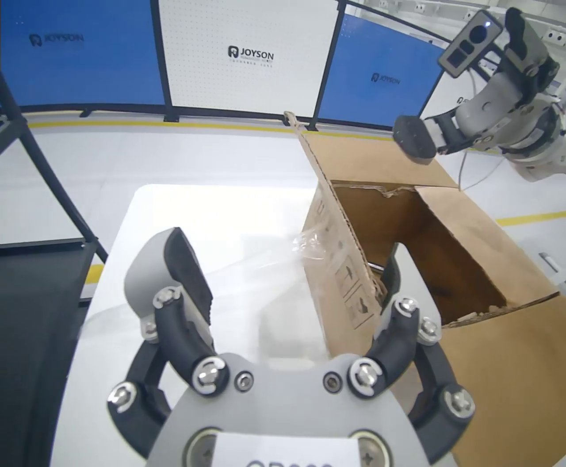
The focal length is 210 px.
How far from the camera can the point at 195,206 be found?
460mm

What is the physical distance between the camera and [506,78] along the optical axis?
0.162m

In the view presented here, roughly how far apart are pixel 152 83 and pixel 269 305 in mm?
2336

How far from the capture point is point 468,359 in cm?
17.9

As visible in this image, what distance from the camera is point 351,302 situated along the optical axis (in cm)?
24.6

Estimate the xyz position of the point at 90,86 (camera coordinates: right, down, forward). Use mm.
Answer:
(-1685, -1247, 1643)

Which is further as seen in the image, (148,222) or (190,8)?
(190,8)

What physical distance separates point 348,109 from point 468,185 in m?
1.627

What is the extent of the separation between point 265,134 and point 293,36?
0.852 m

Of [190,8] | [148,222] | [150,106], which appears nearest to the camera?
[148,222]

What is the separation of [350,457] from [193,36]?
2405 mm

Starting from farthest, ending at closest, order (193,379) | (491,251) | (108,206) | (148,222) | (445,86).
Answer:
(445,86) > (108,206) > (148,222) > (491,251) > (193,379)

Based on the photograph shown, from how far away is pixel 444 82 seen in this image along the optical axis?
2.399 m

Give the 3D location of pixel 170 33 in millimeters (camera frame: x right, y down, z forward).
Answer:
(-940, -1581, 1552)

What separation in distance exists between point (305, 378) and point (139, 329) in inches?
12.77

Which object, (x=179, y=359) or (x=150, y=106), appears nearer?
(x=179, y=359)

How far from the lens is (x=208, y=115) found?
209.1cm

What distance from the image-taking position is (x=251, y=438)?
50 mm

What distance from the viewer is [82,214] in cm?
112.5

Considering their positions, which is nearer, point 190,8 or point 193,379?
point 193,379

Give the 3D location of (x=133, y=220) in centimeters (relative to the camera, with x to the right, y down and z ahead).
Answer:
(-30.8, -2.7, 40.8)

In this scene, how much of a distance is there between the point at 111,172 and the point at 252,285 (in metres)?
1.617

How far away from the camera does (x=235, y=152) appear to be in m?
1.812
